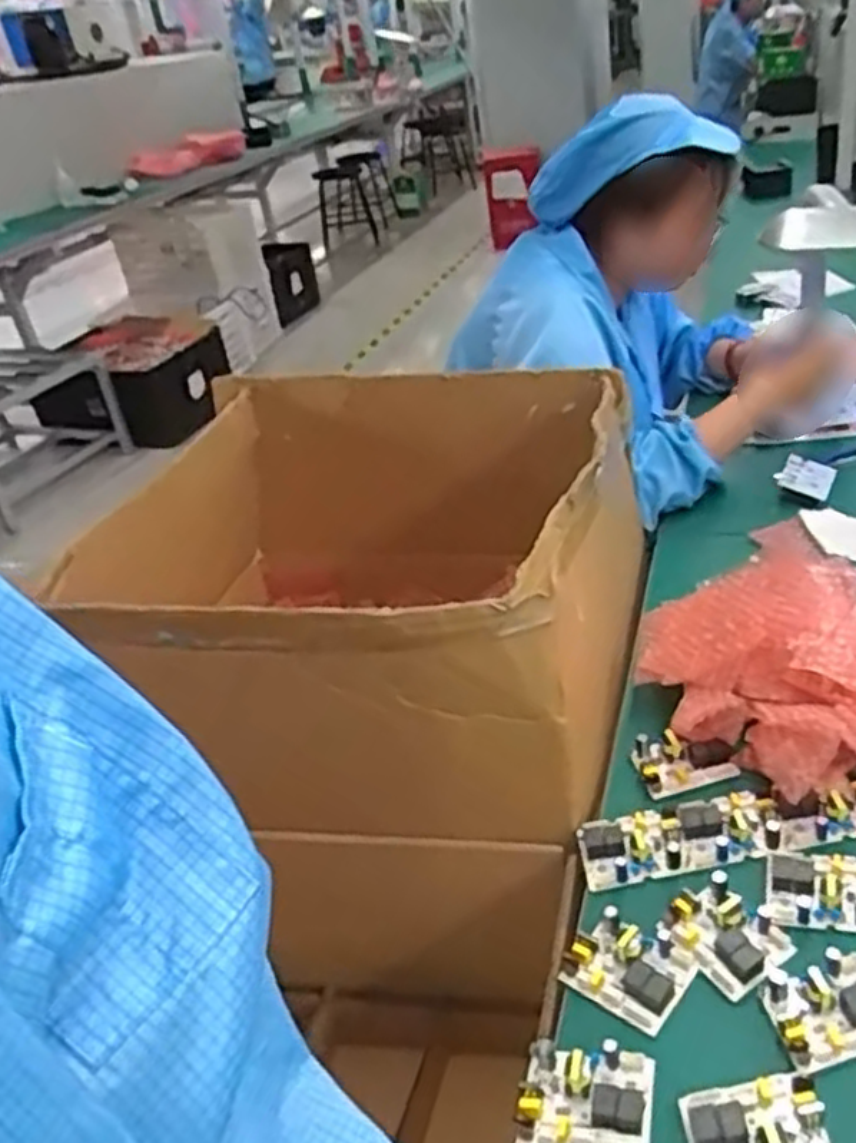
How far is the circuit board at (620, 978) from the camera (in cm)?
66.3
